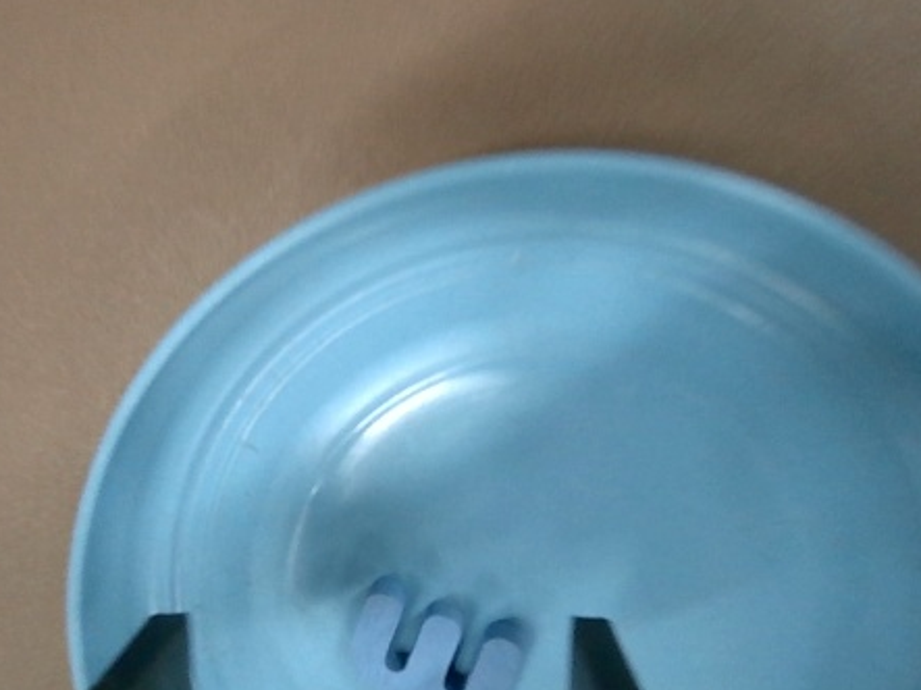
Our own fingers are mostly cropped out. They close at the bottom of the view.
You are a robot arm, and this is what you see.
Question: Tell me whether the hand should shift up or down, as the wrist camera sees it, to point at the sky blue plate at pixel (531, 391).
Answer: up

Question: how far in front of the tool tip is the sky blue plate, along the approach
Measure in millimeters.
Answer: 11

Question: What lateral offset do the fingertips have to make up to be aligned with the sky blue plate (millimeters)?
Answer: right: 32

